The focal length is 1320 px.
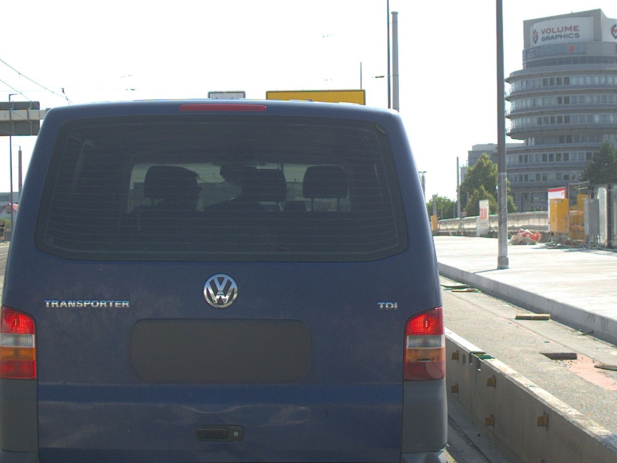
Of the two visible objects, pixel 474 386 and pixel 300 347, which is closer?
pixel 300 347

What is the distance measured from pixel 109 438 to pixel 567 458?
248cm

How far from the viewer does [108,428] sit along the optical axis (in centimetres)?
494

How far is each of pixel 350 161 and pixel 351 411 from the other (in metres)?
0.95

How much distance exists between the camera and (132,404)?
16.3ft

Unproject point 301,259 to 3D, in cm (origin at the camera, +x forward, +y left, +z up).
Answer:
(504, 3, -11)

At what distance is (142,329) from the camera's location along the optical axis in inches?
197

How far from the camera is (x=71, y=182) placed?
16.8ft

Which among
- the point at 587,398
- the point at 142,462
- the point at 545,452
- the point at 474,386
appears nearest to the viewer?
the point at 142,462

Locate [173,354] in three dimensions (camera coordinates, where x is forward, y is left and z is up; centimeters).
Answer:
(504, 52, -47)

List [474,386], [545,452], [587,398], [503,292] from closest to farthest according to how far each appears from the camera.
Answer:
1. [545,452]
2. [474,386]
3. [587,398]
4. [503,292]

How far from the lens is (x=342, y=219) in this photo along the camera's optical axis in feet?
16.8

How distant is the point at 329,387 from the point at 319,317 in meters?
0.26

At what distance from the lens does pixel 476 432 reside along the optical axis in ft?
29.6

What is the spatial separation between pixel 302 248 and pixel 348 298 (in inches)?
10.6

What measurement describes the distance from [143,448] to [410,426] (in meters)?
1.01

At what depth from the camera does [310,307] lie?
5.01 m

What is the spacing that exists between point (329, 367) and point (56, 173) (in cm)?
130

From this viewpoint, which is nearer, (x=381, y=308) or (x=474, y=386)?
(x=381, y=308)

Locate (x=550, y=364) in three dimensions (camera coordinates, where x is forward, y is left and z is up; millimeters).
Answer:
(13161, -2403, -1310)

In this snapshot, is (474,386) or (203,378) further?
(474,386)

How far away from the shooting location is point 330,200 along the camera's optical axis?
16.7 ft

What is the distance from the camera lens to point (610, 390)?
11.6m
